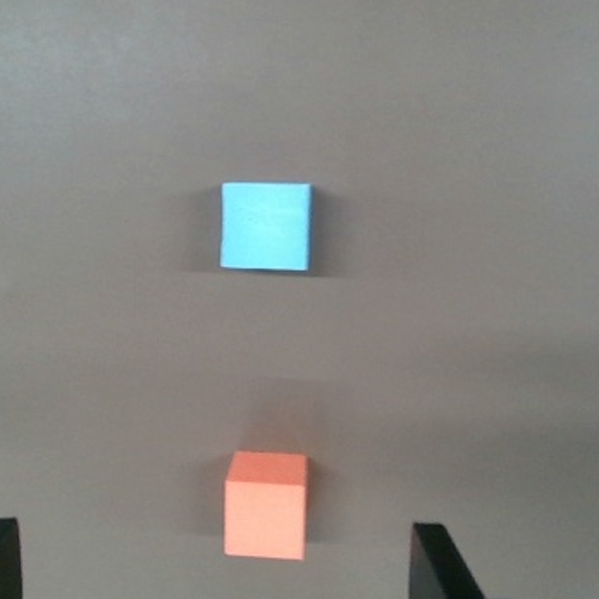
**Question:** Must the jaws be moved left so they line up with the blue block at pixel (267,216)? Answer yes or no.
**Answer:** no

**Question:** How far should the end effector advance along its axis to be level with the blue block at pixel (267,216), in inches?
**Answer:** 12.4

